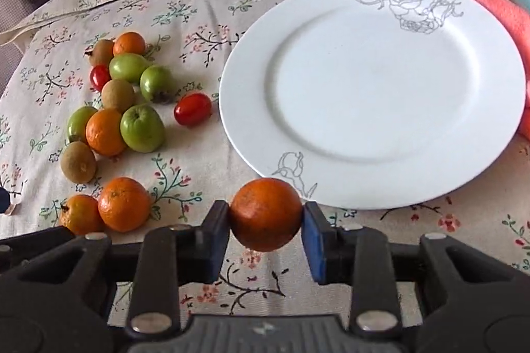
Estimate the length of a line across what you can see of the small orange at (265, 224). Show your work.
True size ≈ 2.7 cm
Edge pixels: (265, 178), (265, 252)
Apparent size = 252 − 178 = 74 px
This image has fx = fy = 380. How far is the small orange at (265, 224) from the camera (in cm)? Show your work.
Depth = focal length × true size / apparent size = 380 × 2.7 / 74 = 13.9 cm
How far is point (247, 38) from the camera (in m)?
0.293
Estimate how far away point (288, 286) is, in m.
0.181
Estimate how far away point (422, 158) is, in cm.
19.7
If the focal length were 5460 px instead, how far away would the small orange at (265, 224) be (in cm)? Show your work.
Depth = focal length × true size / apparent size = 5460 × 2.7 / 74 = 199.2 cm
